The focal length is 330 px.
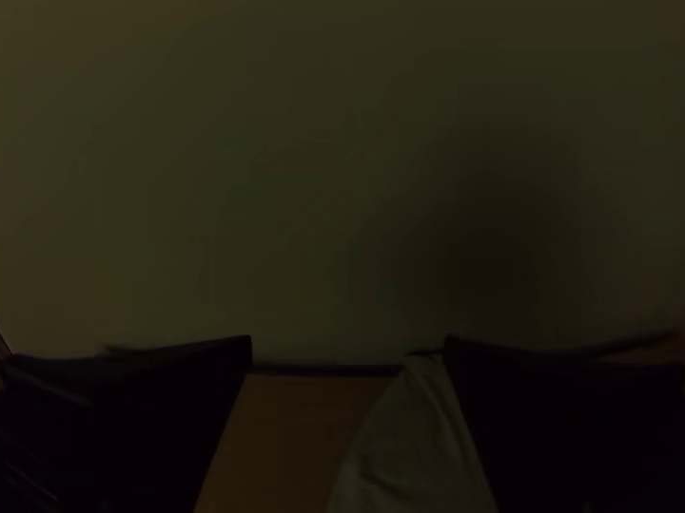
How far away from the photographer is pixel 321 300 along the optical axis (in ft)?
1.050

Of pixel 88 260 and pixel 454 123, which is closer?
pixel 454 123

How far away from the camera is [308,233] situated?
265mm

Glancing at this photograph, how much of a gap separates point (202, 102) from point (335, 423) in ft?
1.078

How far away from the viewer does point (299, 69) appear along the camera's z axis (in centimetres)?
18.1

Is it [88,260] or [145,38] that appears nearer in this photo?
[145,38]

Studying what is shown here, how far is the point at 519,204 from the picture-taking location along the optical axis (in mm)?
259

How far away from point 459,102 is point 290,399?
0.337 meters

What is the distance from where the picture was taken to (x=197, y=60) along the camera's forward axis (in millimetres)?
168

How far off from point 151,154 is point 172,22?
100 millimetres

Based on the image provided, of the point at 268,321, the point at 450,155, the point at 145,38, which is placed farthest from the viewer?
the point at 268,321

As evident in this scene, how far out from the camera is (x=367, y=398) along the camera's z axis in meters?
0.355

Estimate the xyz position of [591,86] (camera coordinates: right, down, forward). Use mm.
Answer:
(201, -140, 182)

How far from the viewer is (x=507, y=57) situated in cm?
17.5

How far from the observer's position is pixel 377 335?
362mm

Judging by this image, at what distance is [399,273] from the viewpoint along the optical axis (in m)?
0.302

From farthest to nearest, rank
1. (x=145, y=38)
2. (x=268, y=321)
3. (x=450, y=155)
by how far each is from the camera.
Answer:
(x=268, y=321) > (x=450, y=155) > (x=145, y=38)

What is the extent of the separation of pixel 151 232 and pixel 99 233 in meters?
0.062

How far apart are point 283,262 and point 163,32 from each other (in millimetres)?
211

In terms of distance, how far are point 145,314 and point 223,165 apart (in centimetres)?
21.6

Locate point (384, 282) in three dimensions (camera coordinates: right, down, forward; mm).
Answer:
(40, 25, 309)

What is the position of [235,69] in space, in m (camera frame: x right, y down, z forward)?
(-0.068, -0.119, 0.176)
